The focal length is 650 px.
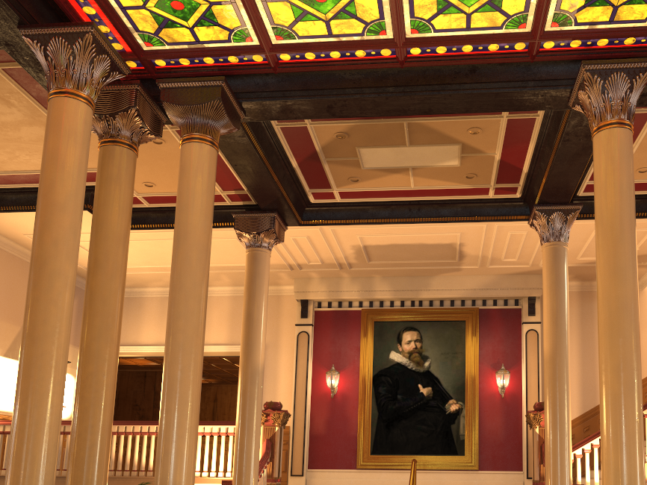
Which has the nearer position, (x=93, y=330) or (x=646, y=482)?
(x=93, y=330)

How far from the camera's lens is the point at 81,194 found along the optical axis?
592 centimetres

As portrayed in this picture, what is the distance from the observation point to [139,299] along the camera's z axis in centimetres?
1548

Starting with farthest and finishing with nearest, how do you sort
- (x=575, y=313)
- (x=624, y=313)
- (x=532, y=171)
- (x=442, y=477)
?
(x=575, y=313), (x=442, y=477), (x=532, y=171), (x=624, y=313)

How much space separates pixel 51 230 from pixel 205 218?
136 cm

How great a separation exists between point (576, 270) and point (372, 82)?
8.03 metres

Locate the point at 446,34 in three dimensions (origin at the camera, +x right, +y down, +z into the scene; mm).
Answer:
(1110, -1869, 6321)

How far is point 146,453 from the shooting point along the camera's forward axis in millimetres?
16494

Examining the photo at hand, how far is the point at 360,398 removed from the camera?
13.5m

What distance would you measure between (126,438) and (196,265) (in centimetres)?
1216

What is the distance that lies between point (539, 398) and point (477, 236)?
153 inches

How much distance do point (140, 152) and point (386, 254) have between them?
5256 millimetres

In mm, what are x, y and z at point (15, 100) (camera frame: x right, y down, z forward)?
(-3360, -1488, 7907)

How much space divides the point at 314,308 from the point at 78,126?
885 centimetres

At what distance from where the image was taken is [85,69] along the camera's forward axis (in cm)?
614

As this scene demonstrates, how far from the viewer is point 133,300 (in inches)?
610

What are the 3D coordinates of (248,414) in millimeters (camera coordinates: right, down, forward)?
(-1023, 2365, 8867)

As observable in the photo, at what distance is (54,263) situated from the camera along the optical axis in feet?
18.3

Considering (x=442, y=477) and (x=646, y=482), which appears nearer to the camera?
(x=646, y=482)

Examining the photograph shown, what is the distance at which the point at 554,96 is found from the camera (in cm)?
659

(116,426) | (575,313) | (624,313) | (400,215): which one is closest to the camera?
(624,313)

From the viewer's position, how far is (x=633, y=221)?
567cm

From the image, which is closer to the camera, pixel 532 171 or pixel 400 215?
pixel 532 171
